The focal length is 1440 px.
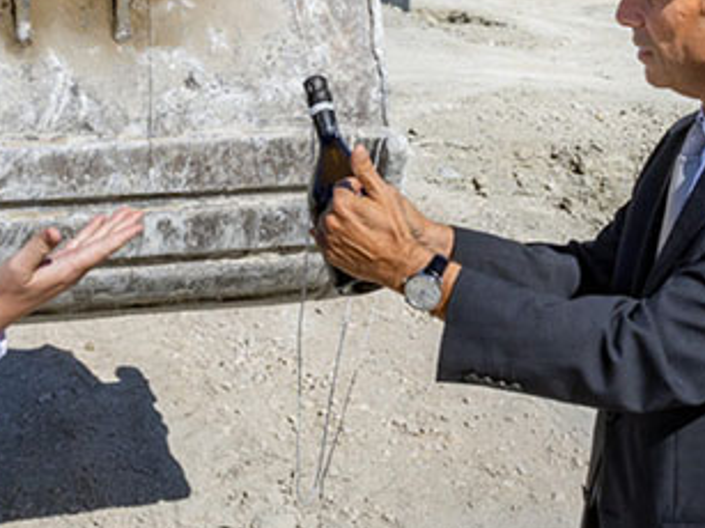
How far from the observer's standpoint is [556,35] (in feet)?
59.1

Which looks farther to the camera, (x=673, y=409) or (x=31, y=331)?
(x=31, y=331)

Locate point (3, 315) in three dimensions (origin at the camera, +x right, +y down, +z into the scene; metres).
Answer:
(-0.49, 0.07, 2.04)

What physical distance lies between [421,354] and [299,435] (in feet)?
3.43

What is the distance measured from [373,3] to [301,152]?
562mm

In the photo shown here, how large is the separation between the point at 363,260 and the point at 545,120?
32.6ft

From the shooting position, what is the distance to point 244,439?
570 centimetres

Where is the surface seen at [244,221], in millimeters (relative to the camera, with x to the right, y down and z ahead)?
(-284, -112, 3777)

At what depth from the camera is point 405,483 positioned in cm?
546

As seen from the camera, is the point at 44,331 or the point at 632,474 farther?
the point at 44,331

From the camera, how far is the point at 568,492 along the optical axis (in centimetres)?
548

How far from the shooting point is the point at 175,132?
385cm

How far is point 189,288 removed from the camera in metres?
3.83

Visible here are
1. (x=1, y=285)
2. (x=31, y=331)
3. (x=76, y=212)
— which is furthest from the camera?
(x=31, y=331)

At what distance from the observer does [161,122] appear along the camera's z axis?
385 centimetres

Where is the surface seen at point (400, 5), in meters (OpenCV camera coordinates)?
(0.64, -3.42, 18.89)

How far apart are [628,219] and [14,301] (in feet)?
3.73

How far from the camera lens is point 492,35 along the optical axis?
17604mm

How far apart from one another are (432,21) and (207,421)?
13.1 m

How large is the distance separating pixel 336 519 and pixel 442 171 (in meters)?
5.35

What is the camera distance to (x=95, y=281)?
373cm

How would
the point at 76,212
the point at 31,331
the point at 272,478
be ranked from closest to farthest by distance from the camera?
the point at 76,212 → the point at 272,478 → the point at 31,331
